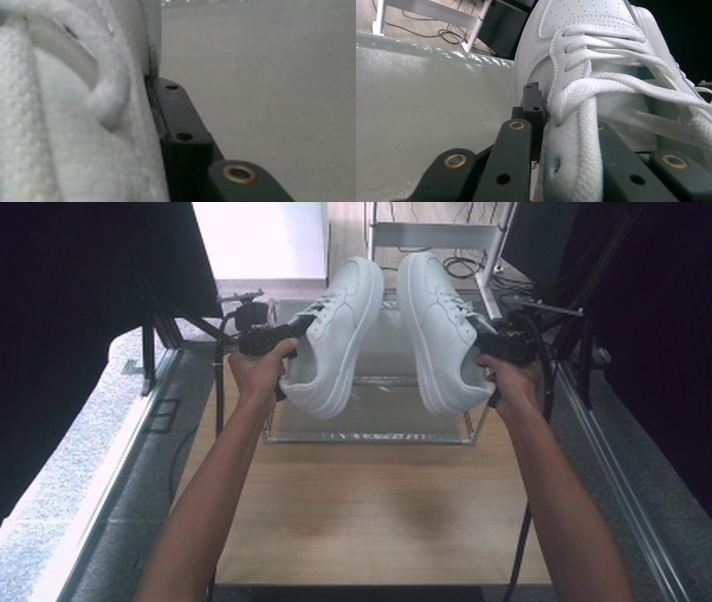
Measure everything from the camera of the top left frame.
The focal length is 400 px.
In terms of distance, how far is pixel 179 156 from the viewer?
0.272 ft

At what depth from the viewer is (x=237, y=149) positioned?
0.754 ft

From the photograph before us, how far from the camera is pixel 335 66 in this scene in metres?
0.251

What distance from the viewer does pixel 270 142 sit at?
227 millimetres

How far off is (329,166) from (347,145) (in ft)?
0.047

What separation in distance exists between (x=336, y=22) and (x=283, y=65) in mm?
47

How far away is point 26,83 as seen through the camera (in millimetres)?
62

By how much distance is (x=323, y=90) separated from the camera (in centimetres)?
24.2

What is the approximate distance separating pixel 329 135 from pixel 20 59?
0.616 feet

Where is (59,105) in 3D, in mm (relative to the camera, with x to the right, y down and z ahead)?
(-20, 1, 64)

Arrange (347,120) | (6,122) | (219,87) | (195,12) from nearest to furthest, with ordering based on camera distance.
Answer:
(6,122)
(347,120)
(219,87)
(195,12)

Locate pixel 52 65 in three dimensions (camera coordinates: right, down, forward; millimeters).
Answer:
(-22, -6, 67)

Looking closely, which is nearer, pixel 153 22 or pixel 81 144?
pixel 81 144

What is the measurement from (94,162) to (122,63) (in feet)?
0.072

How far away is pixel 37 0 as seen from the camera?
0.231 feet

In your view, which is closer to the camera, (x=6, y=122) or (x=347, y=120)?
(x=6, y=122)

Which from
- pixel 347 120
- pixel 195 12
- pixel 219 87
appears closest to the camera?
pixel 347 120

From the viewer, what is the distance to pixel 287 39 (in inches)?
11.03

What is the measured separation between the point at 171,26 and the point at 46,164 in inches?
11.10

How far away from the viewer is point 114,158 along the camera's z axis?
62 millimetres

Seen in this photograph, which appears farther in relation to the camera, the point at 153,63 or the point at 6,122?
the point at 153,63

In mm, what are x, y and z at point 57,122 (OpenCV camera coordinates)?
(-19, 3, 62)
